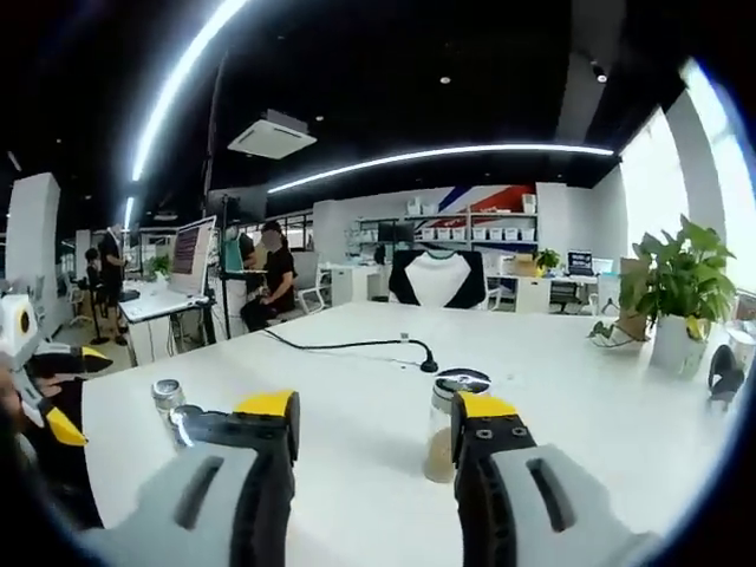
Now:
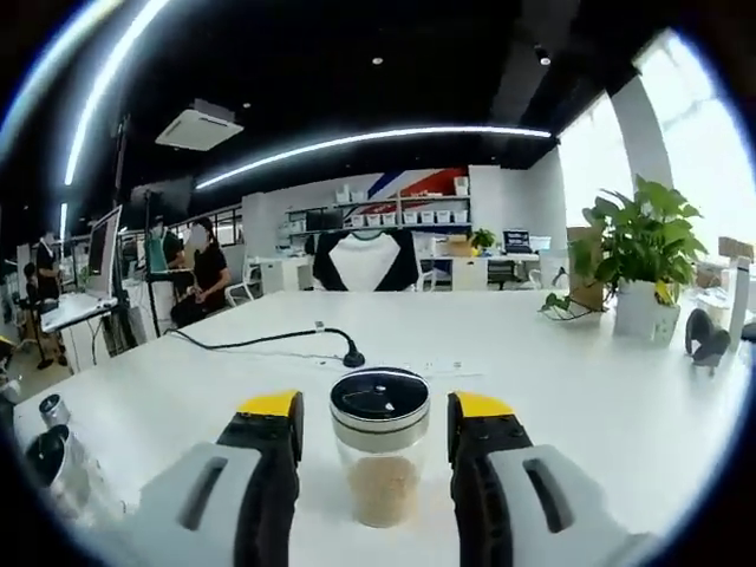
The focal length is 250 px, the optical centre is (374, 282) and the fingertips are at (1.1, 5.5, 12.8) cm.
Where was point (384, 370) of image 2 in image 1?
[467, 371]
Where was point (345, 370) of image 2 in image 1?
[424, 374]
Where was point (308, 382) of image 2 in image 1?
[394, 381]
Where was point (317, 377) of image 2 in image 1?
[400, 378]
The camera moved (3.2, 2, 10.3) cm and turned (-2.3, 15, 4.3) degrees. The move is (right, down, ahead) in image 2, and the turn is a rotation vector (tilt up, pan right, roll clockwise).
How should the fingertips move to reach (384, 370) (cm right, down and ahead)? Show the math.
In image 1: (467, 371)
Lens distortion: too large to triangulate
Depth by eye ≈ 14.4 cm
Right of the camera ≈ 0.6 cm
Down from the camera ≈ 5.3 cm
From the fingertips = (right, down, depth) - fingertips = (0.6, 5.3, 14.4) - (1.1, 5.5, 12.8) = (-0.5, -0.2, 1.6) cm
Would the fingertips close on that exact spot? no
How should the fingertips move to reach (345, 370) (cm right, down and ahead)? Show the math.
In image 1: (424, 374)
Lens distortion: too large to triangulate
Depth by eye ≈ 37.6 cm
Right of the camera ≈ -4.7 cm
Down from the camera ≈ 13.9 cm
From the fingertips = (right, down, depth) - fingertips = (-4.7, 13.9, 37.6) - (1.1, 5.5, 12.8) = (-5.8, 8.4, 24.8) cm
Would the fingertips close on that exact spot? no
